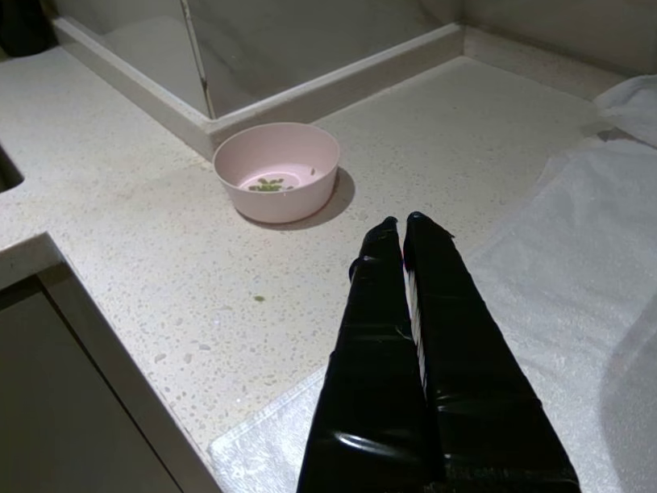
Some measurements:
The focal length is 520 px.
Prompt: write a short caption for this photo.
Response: a black-wrapped gripper points toward a pink bowl on a speckled counter.

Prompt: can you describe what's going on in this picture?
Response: a pale speckled countertop has a pink bowl with a few small green bits in it, sitting near a corner of the raised edging along the wall. a gripper with two black-wrapped fingers reaches in from the bottom, and a white, crinkly sheet covers part of the counter on the right.

Prompt: At what distance from the camera does the surface at (323,26) appear?
Response: About 23.4 inches.

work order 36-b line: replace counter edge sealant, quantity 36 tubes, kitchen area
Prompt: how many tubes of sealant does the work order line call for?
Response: it calls for 36 tubes of sealant.

Prompt: Between the surface at (110,416) and the surface at (323,26), how far is it?
Response: About 22.1 inches.

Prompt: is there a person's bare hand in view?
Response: no, there isn't

